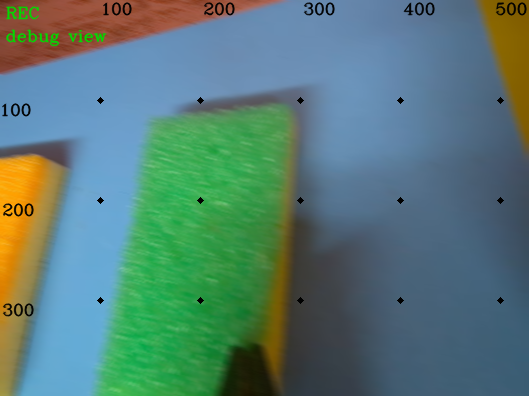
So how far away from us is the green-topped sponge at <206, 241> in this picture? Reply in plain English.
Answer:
Maybe 11.1 cm.
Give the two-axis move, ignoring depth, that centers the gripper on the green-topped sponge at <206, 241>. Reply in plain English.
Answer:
That's 1.2 cm left and 2.5 cm up.
